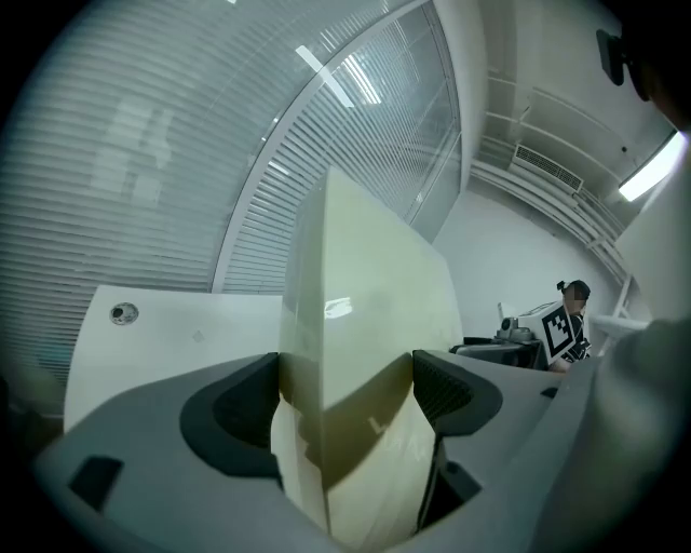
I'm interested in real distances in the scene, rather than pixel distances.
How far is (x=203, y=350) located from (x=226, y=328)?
0.081m

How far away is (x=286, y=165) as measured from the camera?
0.393 metres

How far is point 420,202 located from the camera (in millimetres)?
1082

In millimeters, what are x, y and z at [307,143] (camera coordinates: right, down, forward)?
(-114, -384, 388)

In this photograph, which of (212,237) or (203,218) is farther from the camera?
(212,237)

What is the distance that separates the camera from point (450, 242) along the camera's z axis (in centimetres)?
184.9

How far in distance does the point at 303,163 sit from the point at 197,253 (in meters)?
0.394

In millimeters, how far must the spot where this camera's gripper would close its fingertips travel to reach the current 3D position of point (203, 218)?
458

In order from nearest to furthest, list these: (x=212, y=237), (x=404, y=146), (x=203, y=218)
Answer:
1. (x=203, y=218)
2. (x=212, y=237)
3. (x=404, y=146)

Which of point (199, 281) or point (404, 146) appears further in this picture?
point (404, 146)

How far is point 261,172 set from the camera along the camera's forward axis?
35.1 cm

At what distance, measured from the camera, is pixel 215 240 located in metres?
0.363

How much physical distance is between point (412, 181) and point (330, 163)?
64.5 cm

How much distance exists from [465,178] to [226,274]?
8.365 ft

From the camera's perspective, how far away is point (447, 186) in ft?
4.328

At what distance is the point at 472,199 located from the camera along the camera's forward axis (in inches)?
69.23

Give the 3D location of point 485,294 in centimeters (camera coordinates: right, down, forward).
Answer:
(173.3, 23.2, 166.9)

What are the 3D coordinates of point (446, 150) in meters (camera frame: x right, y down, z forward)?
(0.765, -0.960, 0.948)

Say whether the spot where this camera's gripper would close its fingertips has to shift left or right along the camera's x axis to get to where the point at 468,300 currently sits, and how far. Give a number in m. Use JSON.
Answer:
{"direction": "right", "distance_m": 1.507}

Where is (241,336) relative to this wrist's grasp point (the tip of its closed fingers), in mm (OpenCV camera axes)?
(-256, 90, 222)

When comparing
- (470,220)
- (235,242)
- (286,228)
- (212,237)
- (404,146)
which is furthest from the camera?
(470,220)

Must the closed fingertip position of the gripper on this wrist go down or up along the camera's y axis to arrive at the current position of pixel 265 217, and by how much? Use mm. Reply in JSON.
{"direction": "up", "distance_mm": 227}

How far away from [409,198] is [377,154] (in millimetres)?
474

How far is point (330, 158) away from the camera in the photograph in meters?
0.467

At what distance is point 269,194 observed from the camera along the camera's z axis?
0.410 metres

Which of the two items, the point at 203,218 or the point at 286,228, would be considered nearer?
the point at 203,218

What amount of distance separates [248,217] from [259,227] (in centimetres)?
4.6
